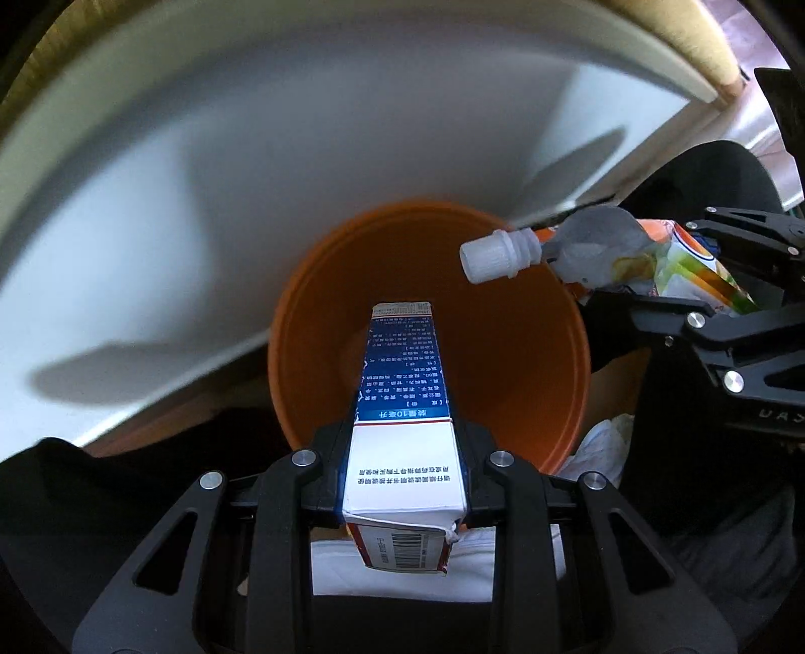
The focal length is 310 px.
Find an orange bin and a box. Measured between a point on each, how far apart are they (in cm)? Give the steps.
Orange bin: pixel (532, 389), depth: about 24.2 cm
Box: pixel (403, 484), depth: about 6.9 cm
Gap across the image: about 10.9 cm
Depth gap = 24.2 - 6.9 = 17.3 cm
Total distance = sqrt(gap across the image^2 + depth gap^2) = sqrt(10.9^2 + 17.3^2) = 20.4 cm
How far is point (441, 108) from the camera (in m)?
0.144
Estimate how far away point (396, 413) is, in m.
0.092
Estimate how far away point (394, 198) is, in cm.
22.5
